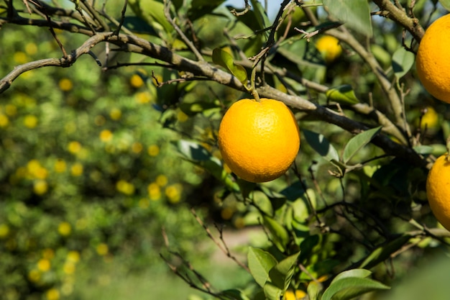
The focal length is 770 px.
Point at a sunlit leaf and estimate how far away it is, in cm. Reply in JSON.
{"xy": [384, 252], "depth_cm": 84.3}
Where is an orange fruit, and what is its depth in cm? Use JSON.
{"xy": [259, 139], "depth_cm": 73.4}
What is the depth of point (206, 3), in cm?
96.2
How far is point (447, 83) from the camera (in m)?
0.73
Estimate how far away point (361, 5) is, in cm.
62.1
